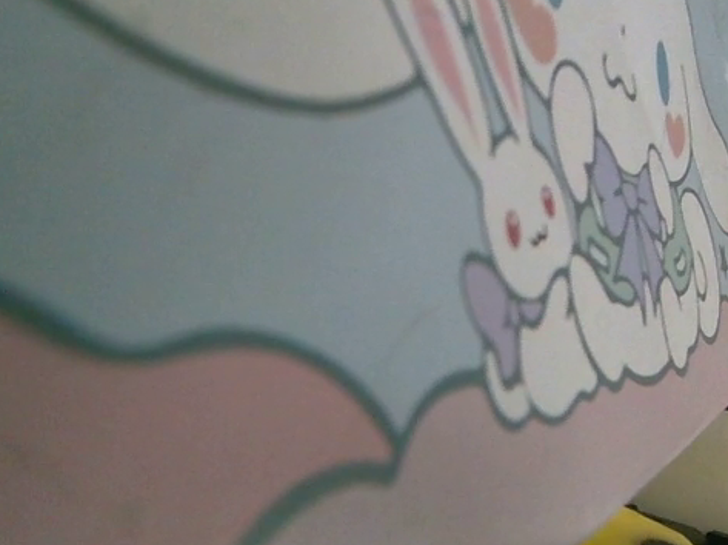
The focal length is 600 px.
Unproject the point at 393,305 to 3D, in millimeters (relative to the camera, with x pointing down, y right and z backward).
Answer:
(3, 3, -64)

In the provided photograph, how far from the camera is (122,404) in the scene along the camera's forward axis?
4.6cm

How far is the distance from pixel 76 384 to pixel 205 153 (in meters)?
0.02

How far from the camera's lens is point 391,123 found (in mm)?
64

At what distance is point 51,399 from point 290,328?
0.79 inches

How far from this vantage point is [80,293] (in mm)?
44

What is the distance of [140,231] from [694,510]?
169 millimetres

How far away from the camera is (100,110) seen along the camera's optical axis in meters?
0.05

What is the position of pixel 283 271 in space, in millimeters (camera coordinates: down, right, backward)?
(0, -7, -55)

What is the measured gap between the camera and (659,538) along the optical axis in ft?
0.21

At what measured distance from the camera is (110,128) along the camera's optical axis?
0.05 metres

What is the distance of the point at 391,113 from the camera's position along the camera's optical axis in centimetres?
6.5

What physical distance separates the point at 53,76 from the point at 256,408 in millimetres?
30

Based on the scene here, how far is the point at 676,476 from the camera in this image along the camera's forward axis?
15.9cm

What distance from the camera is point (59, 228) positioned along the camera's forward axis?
0.04 meters

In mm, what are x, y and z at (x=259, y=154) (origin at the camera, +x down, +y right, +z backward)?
(-11, -9, -54)

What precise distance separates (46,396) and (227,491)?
16 mm

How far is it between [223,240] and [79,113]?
0.01m
